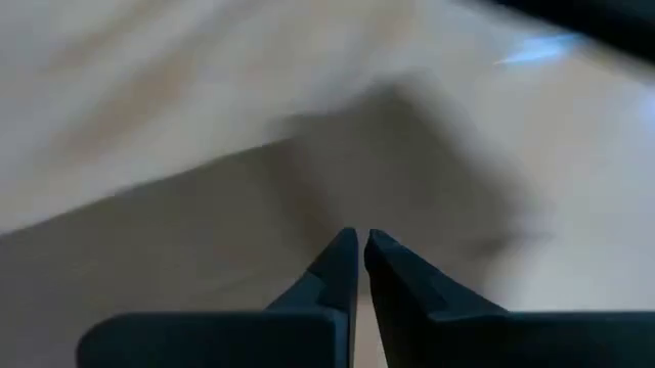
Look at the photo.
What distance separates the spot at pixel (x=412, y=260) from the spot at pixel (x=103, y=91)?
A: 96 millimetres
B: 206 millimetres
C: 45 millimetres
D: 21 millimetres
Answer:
B
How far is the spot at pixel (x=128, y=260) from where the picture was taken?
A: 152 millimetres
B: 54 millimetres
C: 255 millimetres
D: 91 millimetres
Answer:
A
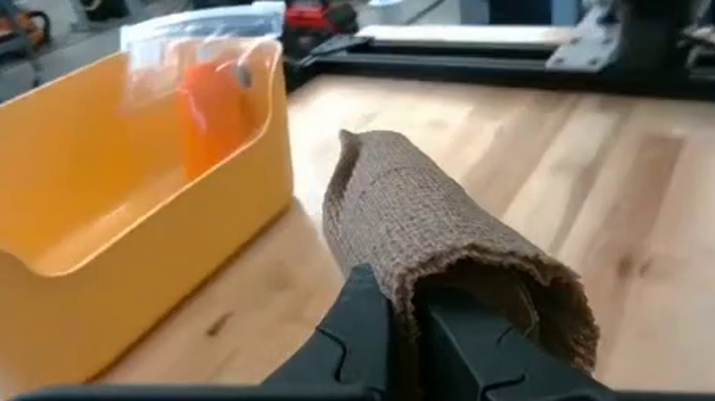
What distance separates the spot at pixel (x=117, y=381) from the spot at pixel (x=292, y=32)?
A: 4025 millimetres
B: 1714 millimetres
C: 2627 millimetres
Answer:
C
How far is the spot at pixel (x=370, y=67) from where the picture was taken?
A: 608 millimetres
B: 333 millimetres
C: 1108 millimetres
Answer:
A
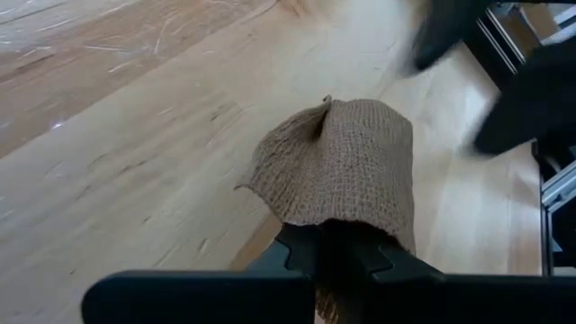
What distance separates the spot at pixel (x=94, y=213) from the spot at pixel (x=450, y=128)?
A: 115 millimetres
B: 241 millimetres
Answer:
B
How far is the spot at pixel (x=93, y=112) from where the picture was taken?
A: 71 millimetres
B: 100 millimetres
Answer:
B
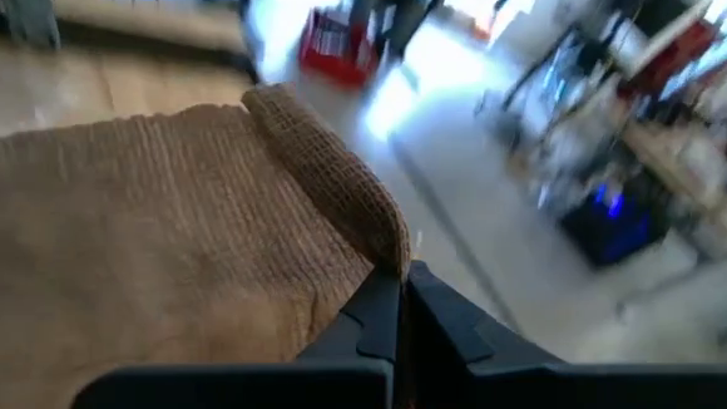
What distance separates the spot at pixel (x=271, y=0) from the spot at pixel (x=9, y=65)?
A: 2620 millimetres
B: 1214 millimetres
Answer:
A
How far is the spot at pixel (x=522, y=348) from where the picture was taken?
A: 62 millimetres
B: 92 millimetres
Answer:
A
